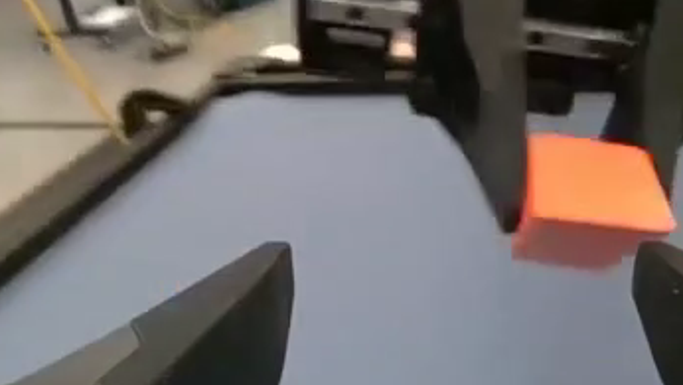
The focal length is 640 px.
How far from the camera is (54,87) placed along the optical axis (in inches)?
144.22

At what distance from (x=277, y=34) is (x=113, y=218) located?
3.619m

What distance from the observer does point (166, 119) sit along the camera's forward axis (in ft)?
2.145

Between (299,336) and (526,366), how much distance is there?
0.413ft

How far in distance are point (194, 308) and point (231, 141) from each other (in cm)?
54.2

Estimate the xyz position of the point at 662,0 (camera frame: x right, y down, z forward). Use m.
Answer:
(0.097, -0.058, 0.181)

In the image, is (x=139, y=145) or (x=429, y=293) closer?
(x=429, y=293)

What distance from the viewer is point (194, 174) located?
0.566m

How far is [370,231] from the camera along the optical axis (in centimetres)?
44.7

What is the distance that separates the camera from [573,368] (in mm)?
311

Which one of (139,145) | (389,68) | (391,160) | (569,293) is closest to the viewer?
(389,68)

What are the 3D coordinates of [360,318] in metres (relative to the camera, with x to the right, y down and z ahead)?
(0.012, 0.072, 0.370)

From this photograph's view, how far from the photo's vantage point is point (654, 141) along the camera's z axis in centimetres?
16.2

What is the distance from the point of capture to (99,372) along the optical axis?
68 mm

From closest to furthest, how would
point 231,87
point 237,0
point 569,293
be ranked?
point 569,293 → point 231,87 → point 237,0

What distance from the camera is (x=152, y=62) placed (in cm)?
384.5

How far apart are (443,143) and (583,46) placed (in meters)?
0.340

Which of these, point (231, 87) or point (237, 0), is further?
point (237, 0)

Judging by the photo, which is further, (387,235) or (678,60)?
(387,235)

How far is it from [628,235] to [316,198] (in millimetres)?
372

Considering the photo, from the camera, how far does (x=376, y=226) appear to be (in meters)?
0.451

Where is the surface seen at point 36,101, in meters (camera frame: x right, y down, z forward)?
(-1.586, -0.479, 3.494)

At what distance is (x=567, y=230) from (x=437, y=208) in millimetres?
324
